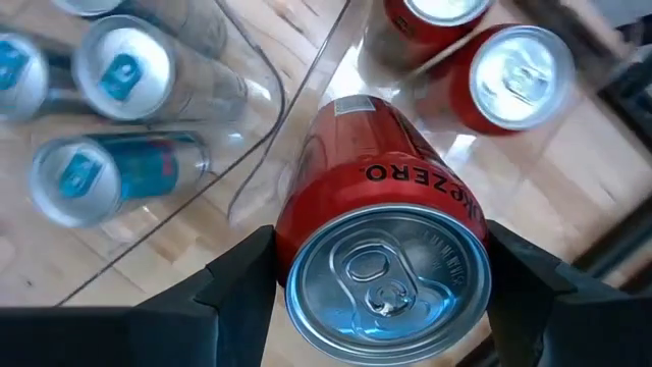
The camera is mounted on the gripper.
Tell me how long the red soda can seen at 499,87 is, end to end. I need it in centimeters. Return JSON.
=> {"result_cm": 10.6}
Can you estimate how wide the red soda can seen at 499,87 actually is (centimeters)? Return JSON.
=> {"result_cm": 6.0}
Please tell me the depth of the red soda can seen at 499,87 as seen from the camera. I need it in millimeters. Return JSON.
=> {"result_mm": 182}
